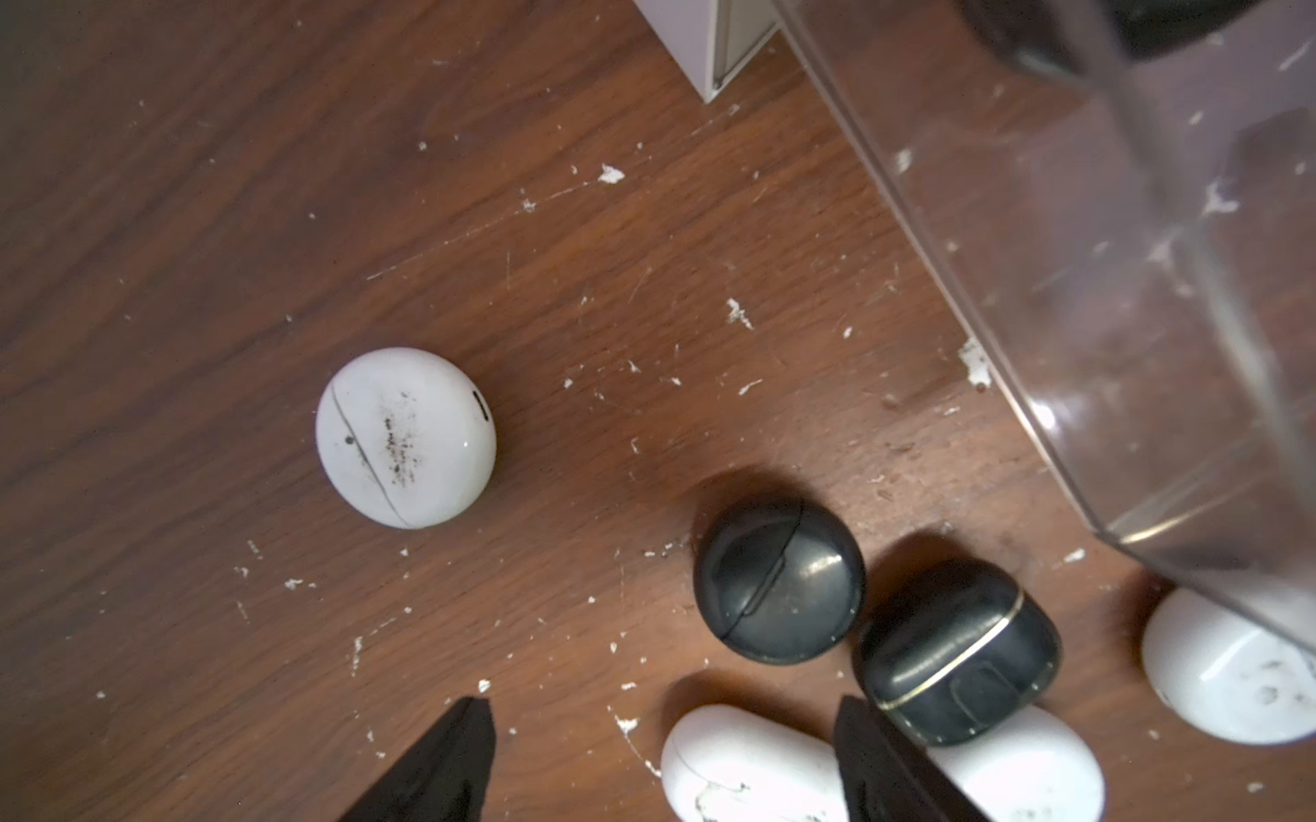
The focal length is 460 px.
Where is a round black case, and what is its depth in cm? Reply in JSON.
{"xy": [781, 579], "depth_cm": 12.8}
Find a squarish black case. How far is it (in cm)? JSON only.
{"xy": [958, 651], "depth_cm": 13.0}
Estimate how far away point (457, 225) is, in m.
0.132
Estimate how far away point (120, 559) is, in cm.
16.5
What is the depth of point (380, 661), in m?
0.167
